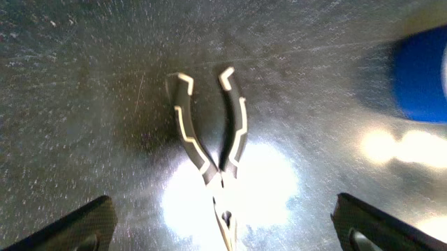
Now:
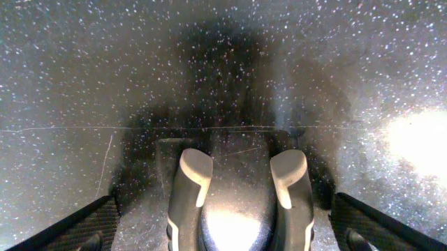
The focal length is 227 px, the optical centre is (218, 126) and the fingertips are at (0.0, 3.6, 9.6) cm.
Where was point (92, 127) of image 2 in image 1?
[133, 72]
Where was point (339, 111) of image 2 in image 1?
[244, 52]
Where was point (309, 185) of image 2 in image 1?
[237, 82]
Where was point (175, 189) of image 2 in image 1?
[177, 91]
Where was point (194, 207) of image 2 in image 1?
[187, 97]
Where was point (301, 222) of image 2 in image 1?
[236, 95]
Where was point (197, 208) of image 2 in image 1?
[188, 98]
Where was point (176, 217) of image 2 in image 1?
[179, 102]
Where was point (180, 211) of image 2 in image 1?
[181, 99]
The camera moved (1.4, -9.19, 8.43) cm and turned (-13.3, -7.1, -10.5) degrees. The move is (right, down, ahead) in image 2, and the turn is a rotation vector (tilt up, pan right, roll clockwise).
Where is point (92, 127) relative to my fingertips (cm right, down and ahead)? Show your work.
Match in image 1: (133, 72)
Lens distortion: small
Corrected for the turn = (133, 72) rotated by (13.3, 7.1, 10.5) degrees = (174, 2)
Shift in y = 2 - 127 = -125 px
Pixels from centre = 2 - 126 = -124 px
Depth = (focal length * move down - pixels from centre * move ahead) / shift = (227 * (-9.19) - (-124) * 8.43) / (-125) = (-2086.13 - (-1045.32)) / (-125) = -1040.81 / (-125) = 8.3 cm
Right of the camera = (x - centre x) * depth / focal length = (92 - 218) * 8.3 / 227 = -4.6 cm
Down from the camera = (y - centre y) * depth / focal length = (127 - 126) * 8.3 / 227 = 0.0 cm
From the fingertips = (right, down, depth) - fingertips = (-4.6, 0.0, 8.3) - (0.0, 3.6, 9.6) = (-4.6, -3.6, -1.3) cm
Between the fingers? no
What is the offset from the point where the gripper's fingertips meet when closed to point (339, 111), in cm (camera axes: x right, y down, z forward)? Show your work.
Match in image 1: (244, 52)
Lens distortion: small
Corrected for the turn = (244, 52) rotated by (13.3, 7.1, 10.5) degrees = (298, -5)
Shift in y = -5 - 111 = -116 px
Pixels from centre = -5 - 126 = -131 px
Depth = (focal length * move down - pixels from centre * move ahead) / shift = (227 * (-9.19) - (-131) * 8.43) / (-116) = (-2086.13 - (-1104.33)) / (-116) = -981.8 / (-116) = 8.5 cm
Right of the camera = (x - centre x) * depth / focal length = (339 - 218) * 8.5 / 227 = 4.5 cm
Down from the camera = (y - centre y) * depth / focal length = (111 - 126) * 8.5 / 227 = -0.6 cm
From the fingertips = (right, down, depth) - fingertips = (4.5, -0.6, 8.5) - (0.0, 3.6, 9.6) = (4.5, -4.2, -1.1) cm
Between the fingers? no
